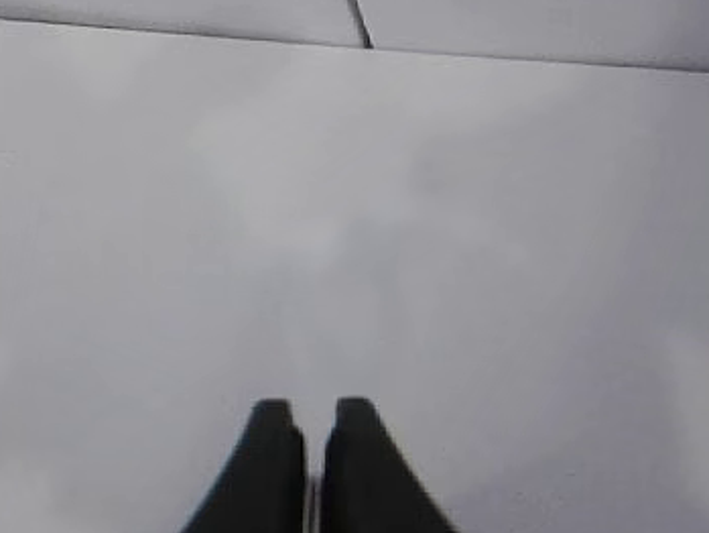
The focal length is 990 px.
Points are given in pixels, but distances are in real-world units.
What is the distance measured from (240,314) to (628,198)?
0.128 metres

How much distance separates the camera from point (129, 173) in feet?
1.221

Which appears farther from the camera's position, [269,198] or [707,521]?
[269,198]

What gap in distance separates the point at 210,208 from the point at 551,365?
0.135 m

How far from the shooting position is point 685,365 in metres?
0.279

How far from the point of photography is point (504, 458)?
28.0 cm

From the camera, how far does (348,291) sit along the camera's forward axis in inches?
12.63

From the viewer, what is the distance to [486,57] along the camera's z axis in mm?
353

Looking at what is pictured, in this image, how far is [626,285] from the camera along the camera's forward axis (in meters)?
0.295

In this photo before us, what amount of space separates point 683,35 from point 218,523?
10.54 inches

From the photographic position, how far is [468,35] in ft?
1.133

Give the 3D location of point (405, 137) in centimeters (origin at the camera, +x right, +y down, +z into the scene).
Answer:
(1.7, -4.5, 34.4)

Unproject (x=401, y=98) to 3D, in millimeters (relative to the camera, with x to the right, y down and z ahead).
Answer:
(16, -59, 353)

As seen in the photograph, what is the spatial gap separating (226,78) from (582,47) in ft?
0.438

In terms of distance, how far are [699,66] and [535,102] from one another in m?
0.052

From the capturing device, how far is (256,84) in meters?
0.375

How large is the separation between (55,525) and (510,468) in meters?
0.142

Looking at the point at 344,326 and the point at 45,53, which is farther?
the point at 45,53

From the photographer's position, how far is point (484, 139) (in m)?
0.335

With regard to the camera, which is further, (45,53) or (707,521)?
(45,53)

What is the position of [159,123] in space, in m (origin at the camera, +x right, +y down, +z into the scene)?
(-0.075, -0.055, 0.380)
